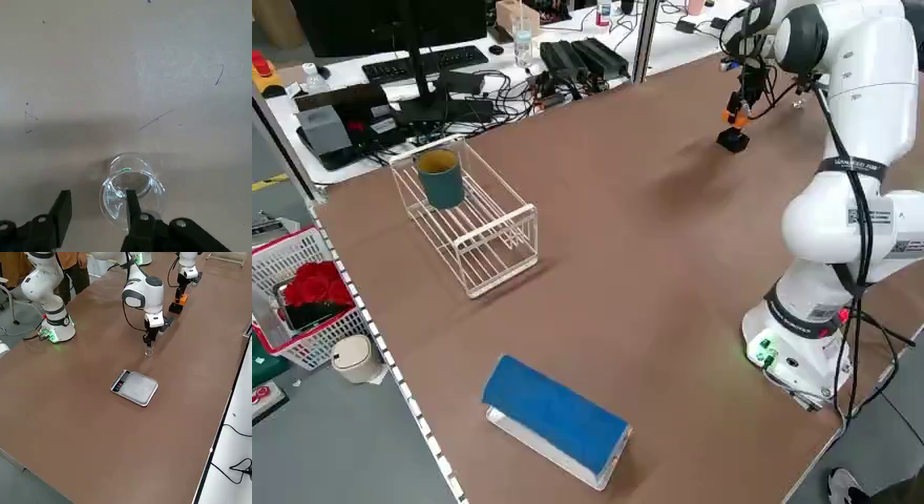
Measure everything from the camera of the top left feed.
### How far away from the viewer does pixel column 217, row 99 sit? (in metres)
I'd estimate 0.204 m.

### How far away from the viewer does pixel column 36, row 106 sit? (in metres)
I'd estimate 0.200 m.

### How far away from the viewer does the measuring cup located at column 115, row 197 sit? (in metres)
I'd estimate 0.211 m.

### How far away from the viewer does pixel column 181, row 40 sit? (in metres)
I'd estimate 0.197 m.

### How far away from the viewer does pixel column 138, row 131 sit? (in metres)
I'd estimate 0.205 m.

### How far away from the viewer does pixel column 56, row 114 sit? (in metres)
I'd estimate 0.201 m.

